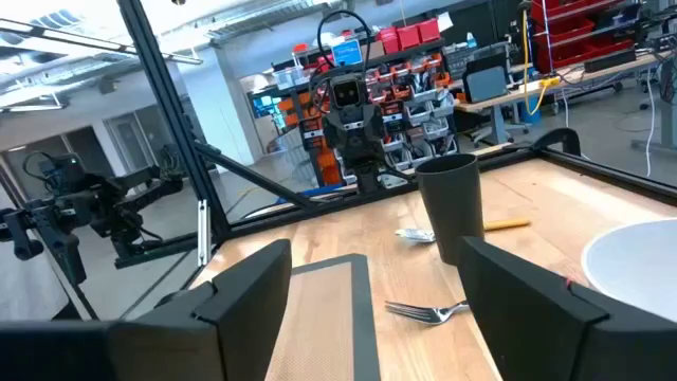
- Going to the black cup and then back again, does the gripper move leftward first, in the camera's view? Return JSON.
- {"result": "no"}
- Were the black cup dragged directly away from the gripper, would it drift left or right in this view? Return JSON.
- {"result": "right"}
